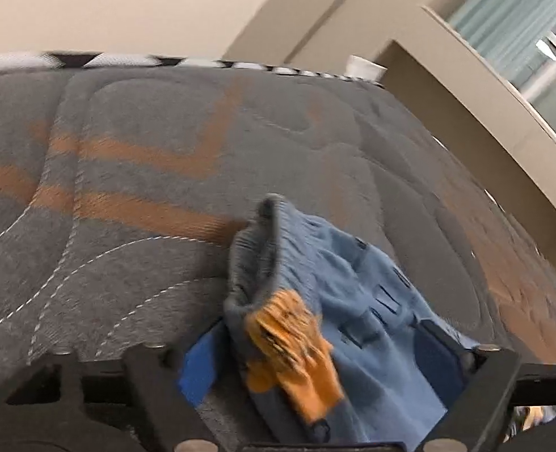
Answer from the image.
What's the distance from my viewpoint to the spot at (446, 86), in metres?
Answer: Around 1.55 m.
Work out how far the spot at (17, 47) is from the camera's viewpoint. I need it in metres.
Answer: Around 0.94 m.
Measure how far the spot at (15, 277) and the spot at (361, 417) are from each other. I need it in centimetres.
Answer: Around 13 cm.
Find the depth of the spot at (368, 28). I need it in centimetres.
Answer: Around 159 cm.
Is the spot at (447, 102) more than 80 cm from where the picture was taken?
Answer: Yep.
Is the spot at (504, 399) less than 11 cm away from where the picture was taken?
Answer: Yep.
